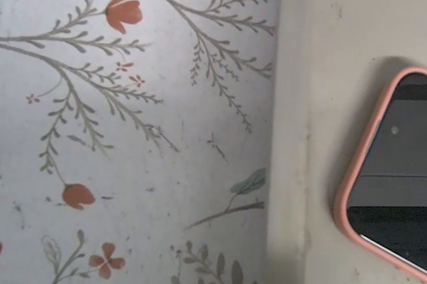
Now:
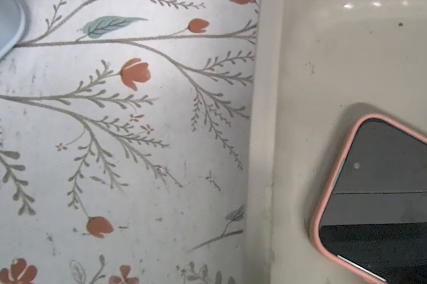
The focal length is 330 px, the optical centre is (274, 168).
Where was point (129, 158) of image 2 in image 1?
[115, 115]
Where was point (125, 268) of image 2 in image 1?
[109, 246]
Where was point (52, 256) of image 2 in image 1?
[20, 229]
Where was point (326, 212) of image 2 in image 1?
[355, 187]
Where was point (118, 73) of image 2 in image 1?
[103, 12]
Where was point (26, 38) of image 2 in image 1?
out of view
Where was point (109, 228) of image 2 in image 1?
[90, 198]
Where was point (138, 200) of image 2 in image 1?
[125, 165]
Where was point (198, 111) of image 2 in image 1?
[199, 62]
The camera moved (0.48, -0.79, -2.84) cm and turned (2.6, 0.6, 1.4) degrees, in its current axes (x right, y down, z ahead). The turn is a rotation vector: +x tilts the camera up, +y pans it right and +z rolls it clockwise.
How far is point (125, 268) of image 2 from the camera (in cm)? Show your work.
In image 1: (109, 246)
Lens distortion: small, but non-square pixels can throw off triangulation
Depth by eye ~ 15.4 cm
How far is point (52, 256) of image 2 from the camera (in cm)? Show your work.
In image 1: (20, 229)
Lens distortion: small, but non-square pixels can throw off triangulation
Depth by eye ~ 15.1 cm
